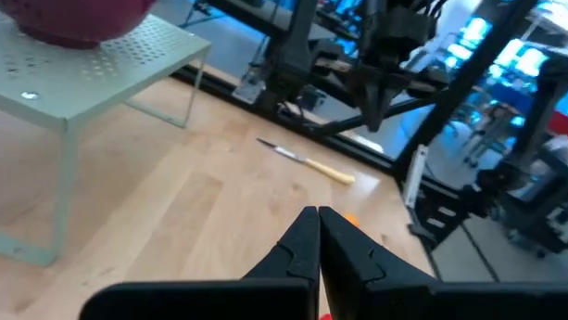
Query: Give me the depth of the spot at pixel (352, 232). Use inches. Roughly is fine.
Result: about 3 inches
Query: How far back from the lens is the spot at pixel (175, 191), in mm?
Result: about 393 millimeters
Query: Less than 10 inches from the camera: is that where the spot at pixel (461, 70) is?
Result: no
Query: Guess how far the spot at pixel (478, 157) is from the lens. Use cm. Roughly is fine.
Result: about 387 centimeters
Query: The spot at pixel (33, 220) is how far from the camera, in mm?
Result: about 285 millimeters
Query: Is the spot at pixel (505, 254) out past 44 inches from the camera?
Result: yes
